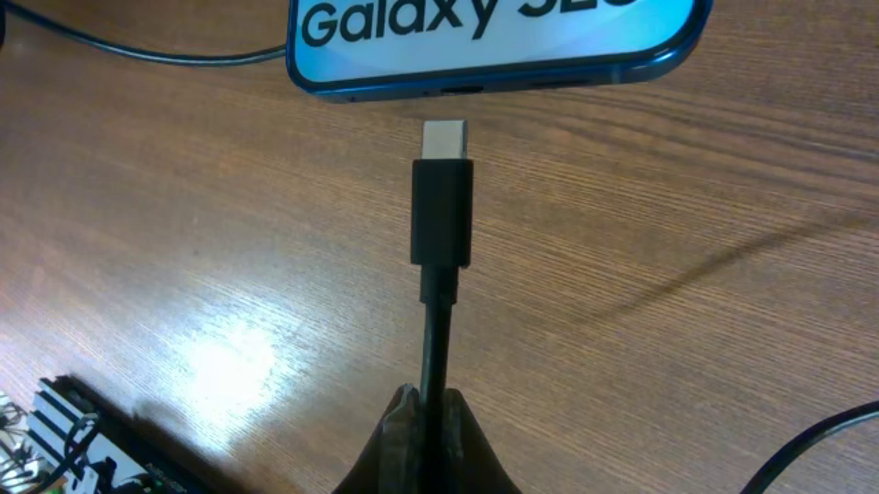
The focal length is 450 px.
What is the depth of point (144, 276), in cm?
41.1
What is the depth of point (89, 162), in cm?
46.6
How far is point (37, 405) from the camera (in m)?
0.428
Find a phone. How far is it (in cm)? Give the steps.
Position in the image: (374, 48)
Endpoints: (287, 50), (691, 50)
Span in the image = 691 - 287 = 404 px
Actual span ≈ 7.4 cm
Depth = focal length × actual span / span in the image = 450 × 7.4 / 404 = 8.2 cm
